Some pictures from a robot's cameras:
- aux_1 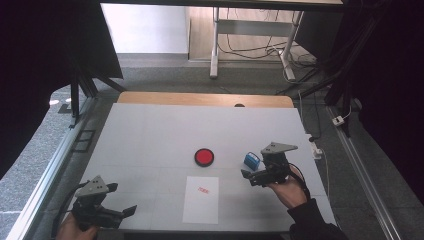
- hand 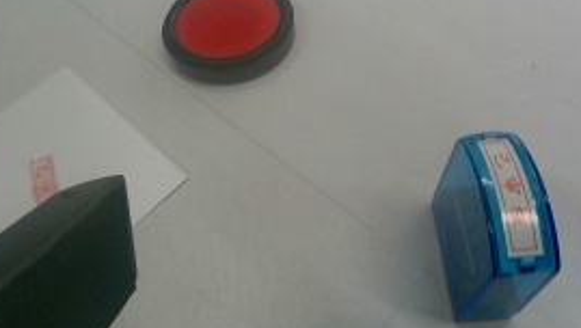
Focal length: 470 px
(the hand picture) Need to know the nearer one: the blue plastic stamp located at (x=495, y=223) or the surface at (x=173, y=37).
The blue plastic stamp located at (x=495, y=223)
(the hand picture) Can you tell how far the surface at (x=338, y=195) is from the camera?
0.201 metres
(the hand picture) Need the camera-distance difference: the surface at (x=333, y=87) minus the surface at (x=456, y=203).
0.076 metres
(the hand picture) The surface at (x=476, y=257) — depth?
0.139 metres
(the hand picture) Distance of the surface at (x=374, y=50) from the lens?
0.241 metres
